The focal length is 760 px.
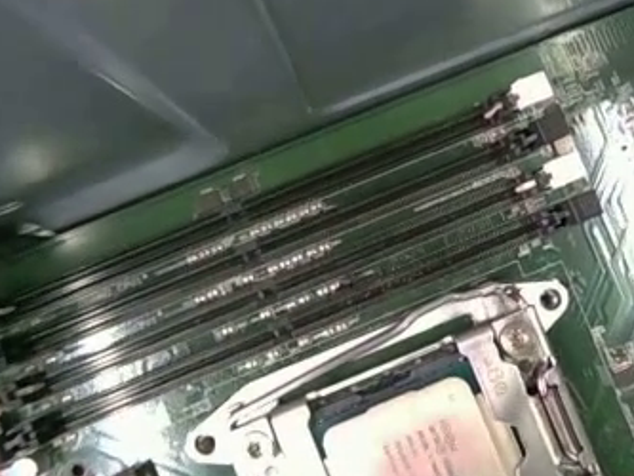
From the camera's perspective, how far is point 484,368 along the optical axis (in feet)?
0.604

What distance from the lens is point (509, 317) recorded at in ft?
0.609

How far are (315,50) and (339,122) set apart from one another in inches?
2.23

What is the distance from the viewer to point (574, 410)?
7.24 inches

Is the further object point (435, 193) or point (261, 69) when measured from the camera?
point (435, 193)

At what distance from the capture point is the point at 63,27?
97 millimetres

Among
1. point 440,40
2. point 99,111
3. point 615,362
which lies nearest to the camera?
point 99,111

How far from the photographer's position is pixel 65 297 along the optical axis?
0.648 feet

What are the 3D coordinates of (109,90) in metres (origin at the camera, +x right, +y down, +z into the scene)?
(-0.033, -0.024, 0.124)

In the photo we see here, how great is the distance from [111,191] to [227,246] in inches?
1.22

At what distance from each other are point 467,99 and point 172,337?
96mm

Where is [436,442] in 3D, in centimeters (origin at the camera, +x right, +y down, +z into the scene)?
(2.9, 5.0, 18.3)

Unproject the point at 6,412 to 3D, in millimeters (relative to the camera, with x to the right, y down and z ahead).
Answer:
(-72, 40, 186)

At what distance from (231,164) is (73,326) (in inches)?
2.21

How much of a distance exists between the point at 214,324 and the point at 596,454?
0.103 meters

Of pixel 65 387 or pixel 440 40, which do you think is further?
pixel 65 387

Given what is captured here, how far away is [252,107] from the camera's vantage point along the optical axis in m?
0.161

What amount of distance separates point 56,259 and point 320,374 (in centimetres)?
7.3

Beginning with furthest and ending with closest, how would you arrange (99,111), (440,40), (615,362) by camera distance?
(615,362) → (440,40) → (99,111)

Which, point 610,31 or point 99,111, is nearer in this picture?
point 99,111

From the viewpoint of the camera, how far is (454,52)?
0.179m

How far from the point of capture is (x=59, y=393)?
0.645 feet

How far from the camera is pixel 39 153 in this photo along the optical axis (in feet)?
0.478
